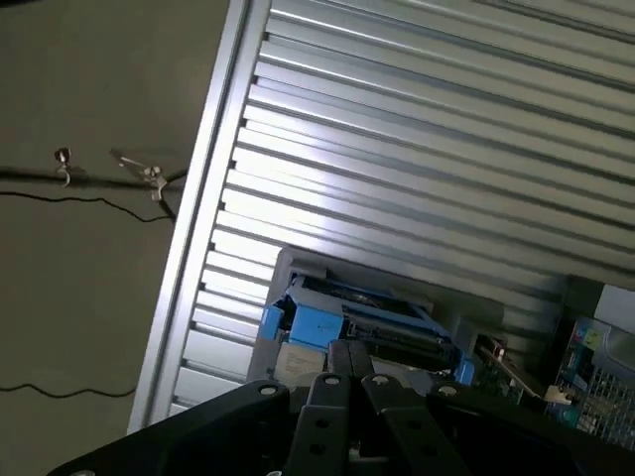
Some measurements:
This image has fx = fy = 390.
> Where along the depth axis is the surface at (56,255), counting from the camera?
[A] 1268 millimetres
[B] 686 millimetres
[A]
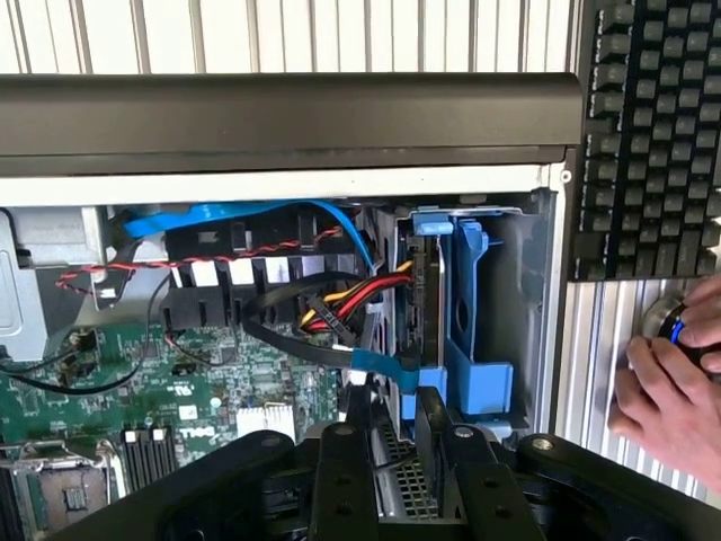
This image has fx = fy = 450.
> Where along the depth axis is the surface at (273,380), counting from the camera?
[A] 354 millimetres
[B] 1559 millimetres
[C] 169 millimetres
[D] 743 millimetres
[A]
